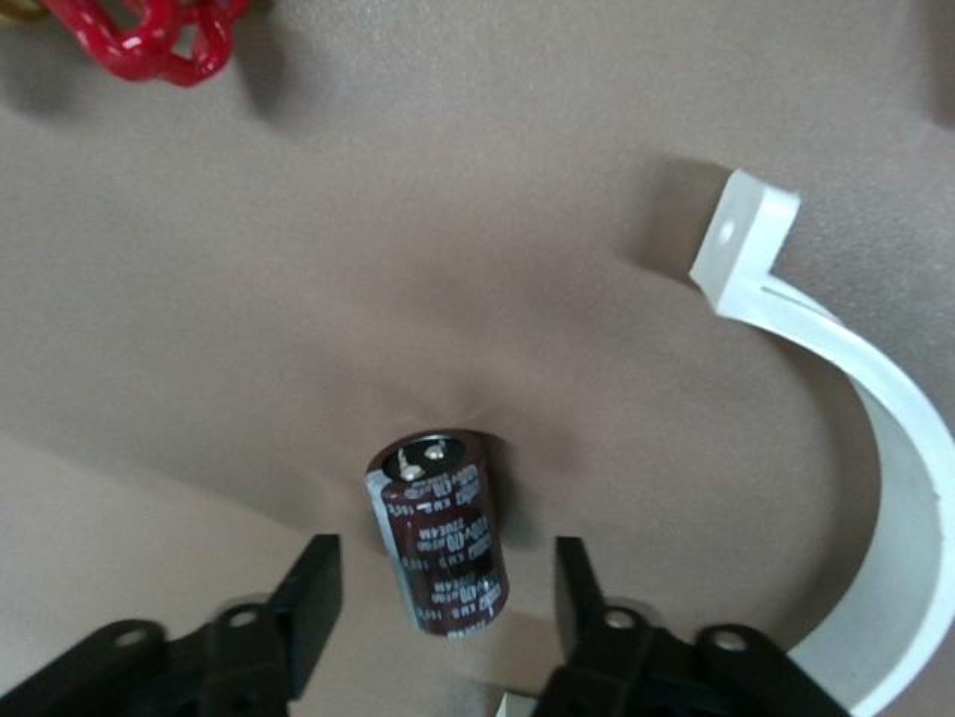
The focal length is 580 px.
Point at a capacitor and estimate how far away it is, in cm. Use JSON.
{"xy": [440, 538], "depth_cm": 14.0}
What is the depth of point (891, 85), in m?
0.12
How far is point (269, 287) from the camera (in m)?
0.15
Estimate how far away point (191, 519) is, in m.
0.18
